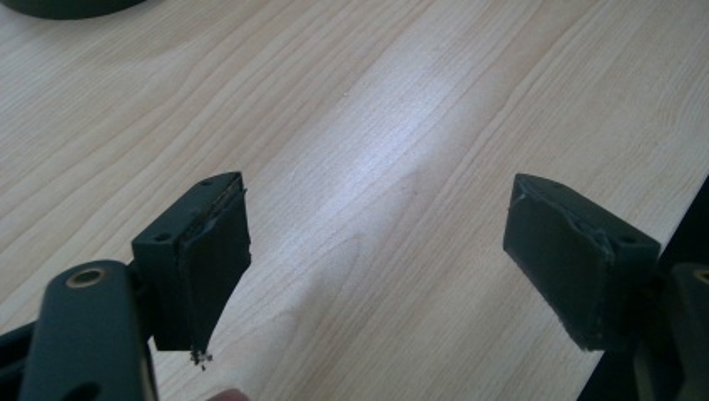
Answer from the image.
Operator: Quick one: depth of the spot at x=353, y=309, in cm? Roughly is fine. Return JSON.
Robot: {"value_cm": 15}
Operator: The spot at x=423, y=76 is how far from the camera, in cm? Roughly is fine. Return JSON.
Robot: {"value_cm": 19}
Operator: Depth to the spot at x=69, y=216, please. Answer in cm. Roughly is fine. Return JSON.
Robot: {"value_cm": 16}
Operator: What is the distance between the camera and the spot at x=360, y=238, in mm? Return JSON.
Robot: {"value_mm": 157}
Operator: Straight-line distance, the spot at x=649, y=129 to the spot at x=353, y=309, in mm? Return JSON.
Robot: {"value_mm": 163}
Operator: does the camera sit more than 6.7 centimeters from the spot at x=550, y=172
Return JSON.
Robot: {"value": true}
